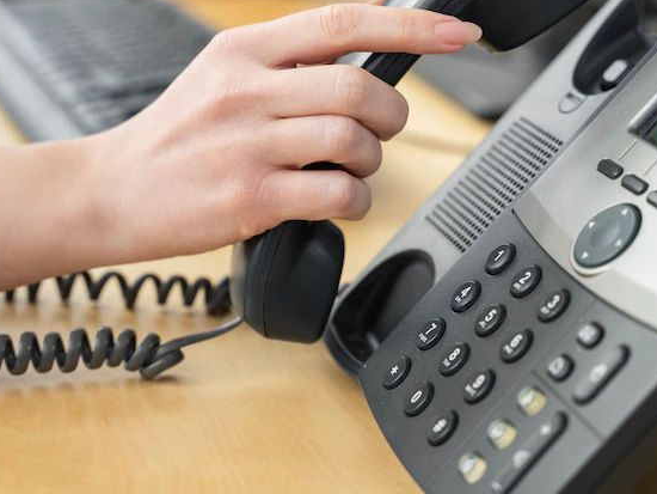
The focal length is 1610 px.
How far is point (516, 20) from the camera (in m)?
0.608
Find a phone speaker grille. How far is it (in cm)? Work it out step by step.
Position in the image: (493, 183)
Endpoints: (442, 236), (544, 130)
Span in the image = sqrt((544 - 442)**2 + (236 - 130)**2) = 147 px
Real span ~ 5.6 cm
Distance from the camera = focal length * real span / span in the image = 1610 * 5.6 / 147 = 61.3 cm
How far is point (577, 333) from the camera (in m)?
0.512
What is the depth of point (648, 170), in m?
0.539
